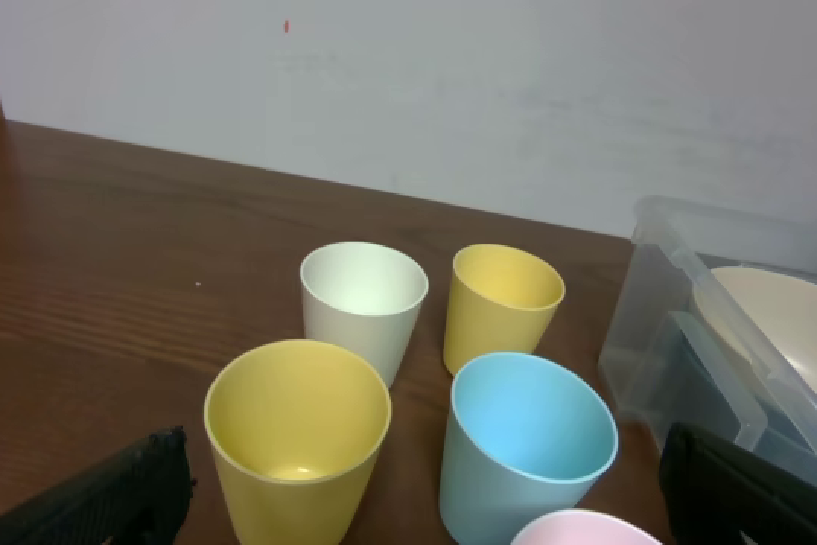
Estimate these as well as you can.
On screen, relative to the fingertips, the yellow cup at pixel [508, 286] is higher.
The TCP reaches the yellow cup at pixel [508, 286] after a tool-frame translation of 68 mm to the right, 93 mm down and 247 mm forward.
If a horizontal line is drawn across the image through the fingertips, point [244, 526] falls below it.
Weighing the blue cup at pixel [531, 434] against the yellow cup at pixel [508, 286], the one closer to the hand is the blue cup.
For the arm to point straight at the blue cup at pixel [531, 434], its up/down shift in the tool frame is 126 mm down.
